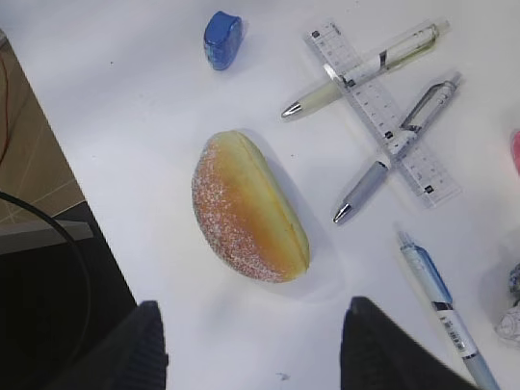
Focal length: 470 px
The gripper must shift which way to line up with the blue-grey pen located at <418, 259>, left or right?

Right

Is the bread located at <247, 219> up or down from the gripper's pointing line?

Down

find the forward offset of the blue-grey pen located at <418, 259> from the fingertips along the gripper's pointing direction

190 mm

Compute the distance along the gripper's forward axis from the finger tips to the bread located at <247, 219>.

173 mm

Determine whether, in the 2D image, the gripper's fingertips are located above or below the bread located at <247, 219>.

Below

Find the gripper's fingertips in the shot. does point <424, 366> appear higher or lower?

Lower

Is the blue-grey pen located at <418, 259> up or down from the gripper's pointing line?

Down

